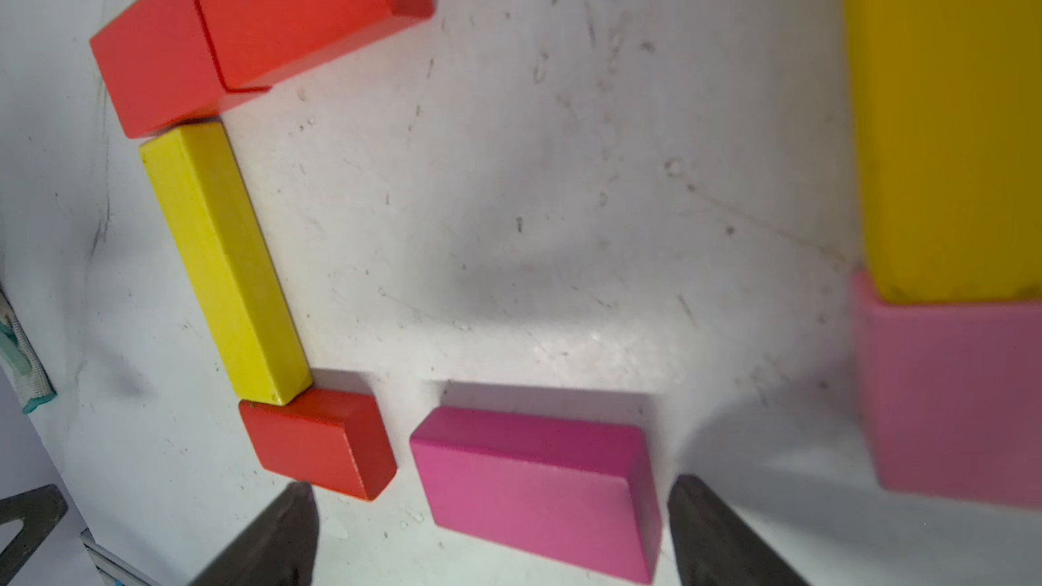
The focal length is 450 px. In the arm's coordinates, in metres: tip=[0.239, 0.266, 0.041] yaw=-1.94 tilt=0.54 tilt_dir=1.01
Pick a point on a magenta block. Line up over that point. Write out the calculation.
Magenta block: at (535, 488)
Going straight down, the gripper lands at: (520, 459)
Gap right in the picture ≈ 0.004 m
Gap up in the picture ≈ -0.006 m
Picture right, in the arm's axes = (cos(yaw), sin(yaw)) = (cos(-1.94), sin(-1.94)) = (-0.361, -0.933)
Picture up, in the arm's axes = (-sin(yaw), cos(yaw)) = (0.933, -0.361)
Move = gap right · picture right + gap up · picture up = 0.004 · (-0.361, -0.933) + (-0.006) · (0.933, -0.361) = (-0.007, -0.002) m
Target = tip + move = (0.239, 0.266) + (-0.007, -0.002) = (0.232, 0.264) m
Distance to move = √((-0.007)² + (-0.002)²) = 0.007 m
Lined up to begin with (within 0.02 m)? 0.007 < 0.02, so yes
